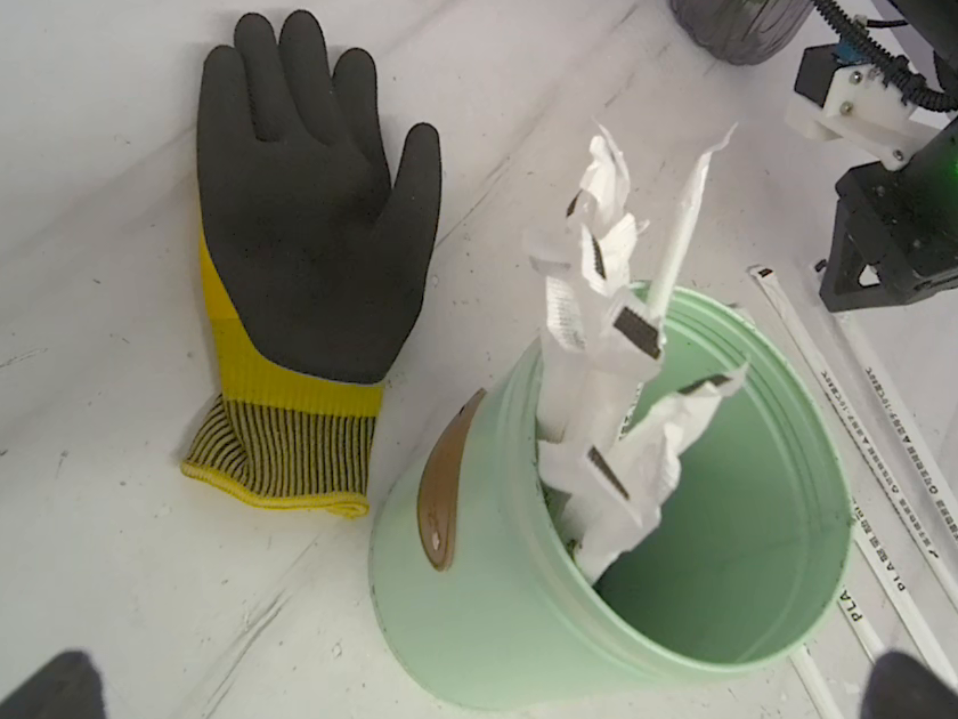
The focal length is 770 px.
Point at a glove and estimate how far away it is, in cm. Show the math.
Location: (317, 239)
Edges: (304, 507), (323, 37)
Span in pixels = sqrt((323 - 304)^2 + (507 - 37)^2) = 470 px
Real span: about 22.3 cm
Depth = focal length * real span / span in pixels = 770 * 22.3 / 470 = 36.5 cm
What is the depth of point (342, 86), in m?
0.41
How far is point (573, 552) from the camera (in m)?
0.18
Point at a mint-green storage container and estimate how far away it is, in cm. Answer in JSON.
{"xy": [500, 629], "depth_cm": 22.5}
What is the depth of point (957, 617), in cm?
42.8
